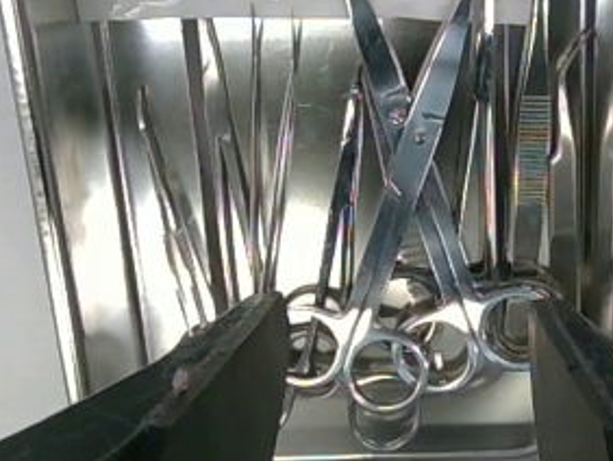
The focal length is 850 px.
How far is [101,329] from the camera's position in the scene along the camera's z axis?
268 mm

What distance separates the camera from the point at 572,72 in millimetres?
242

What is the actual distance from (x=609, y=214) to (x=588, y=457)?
0.479ft

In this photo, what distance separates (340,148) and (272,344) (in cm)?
13.0

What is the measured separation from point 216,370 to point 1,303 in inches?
8.16

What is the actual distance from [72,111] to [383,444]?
146 millimetres

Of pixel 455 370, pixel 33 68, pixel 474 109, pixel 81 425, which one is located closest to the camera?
pixel 81 425

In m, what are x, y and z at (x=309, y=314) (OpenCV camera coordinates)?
(0.002, 0.026, 0.273)

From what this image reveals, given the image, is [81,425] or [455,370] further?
[455,370]

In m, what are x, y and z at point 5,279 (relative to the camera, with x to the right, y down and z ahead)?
(-0.096, 0.016, 0.294)

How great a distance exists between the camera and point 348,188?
266mm

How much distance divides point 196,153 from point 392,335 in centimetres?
8.3

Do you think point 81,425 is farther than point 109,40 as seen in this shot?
No

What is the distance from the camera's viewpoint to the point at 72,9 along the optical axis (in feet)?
0.808

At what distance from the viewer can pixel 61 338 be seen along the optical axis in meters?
0.245

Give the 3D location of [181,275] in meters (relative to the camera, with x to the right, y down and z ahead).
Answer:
(-0.039, 0.014, 0.282)

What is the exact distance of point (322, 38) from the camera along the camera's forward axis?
0.253 m

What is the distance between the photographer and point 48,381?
303mm

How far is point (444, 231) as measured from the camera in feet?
0.838

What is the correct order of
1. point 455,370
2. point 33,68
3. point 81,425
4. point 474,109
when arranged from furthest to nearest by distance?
point 455,370 → point 474,109 → point 33,68 → point 81,425

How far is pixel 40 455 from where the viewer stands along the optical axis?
0.085 m

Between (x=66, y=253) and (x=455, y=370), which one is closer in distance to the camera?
(x=66, y=253)

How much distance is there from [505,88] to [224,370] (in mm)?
164
